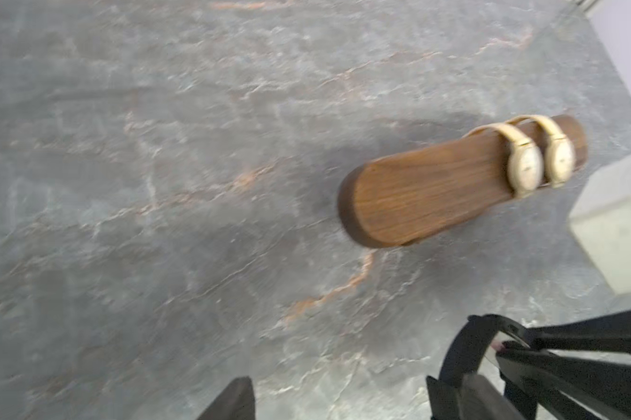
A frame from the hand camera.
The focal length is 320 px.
> Compute the lateral displacement of the outer cream watch at 525,160 from the center of the fingertips.
Right by 124 millimetres
> If I want the jaws centered on the outer cream watch at 525,160 vertically in the wrist view, how far up or down do I go?
Up by 19 millimetres
> From the tips of the fingers, how far forward along the approach axis is the outer cream watch at 525,160?
About 157 millimetres
